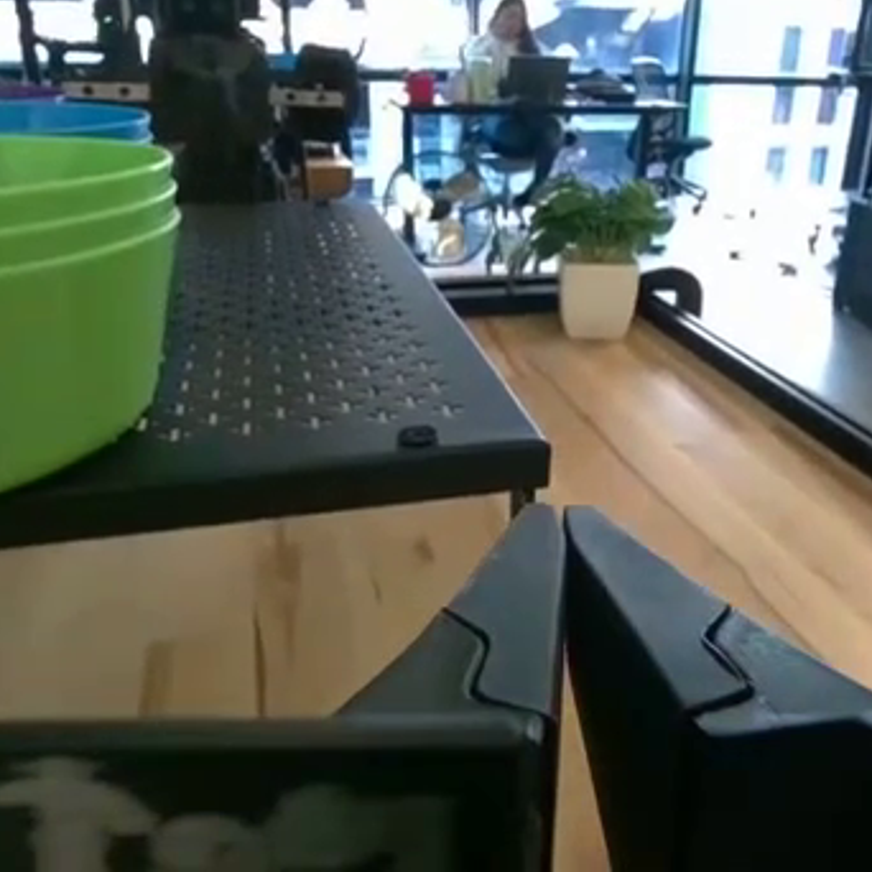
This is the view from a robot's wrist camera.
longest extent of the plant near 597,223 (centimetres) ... 11
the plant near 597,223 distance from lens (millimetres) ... 667
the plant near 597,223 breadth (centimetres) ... 6
